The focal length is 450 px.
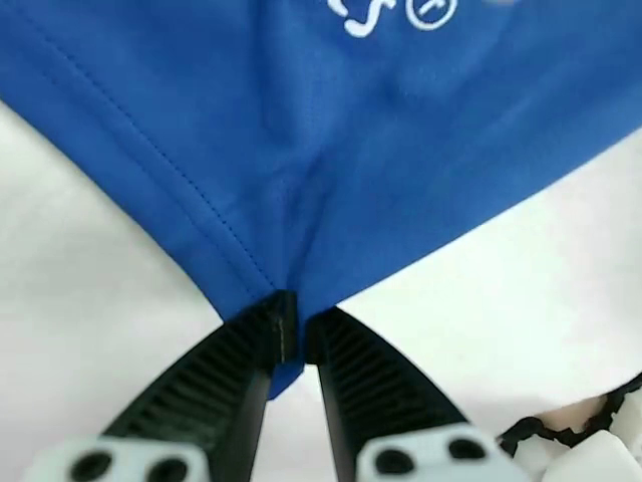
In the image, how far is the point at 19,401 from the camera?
0.569 feet

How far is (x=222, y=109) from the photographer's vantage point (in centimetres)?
12.6

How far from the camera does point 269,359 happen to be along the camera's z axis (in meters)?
0.111

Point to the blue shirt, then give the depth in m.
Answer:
(330, 151), 0.127 m

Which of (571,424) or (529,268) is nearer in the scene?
(529,268)

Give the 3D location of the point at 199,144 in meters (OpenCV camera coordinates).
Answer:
(-0.034, -0.028, 0.128)

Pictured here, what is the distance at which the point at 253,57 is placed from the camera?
0.119 metres

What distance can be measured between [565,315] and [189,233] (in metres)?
0.154

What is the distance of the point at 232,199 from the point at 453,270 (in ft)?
0.287

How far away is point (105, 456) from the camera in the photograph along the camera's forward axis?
0.241ft

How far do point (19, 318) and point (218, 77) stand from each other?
0.109m

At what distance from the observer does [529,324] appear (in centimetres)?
18.9

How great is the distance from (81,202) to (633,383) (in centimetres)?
24.9

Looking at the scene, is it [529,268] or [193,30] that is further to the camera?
[529,268]

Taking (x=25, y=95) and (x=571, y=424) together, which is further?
(x=571, y=424)

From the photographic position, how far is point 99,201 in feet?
0.456

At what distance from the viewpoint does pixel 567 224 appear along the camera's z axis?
0.546 feet

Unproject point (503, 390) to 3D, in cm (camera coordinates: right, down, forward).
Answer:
(8.3, 6.7, 20.7)
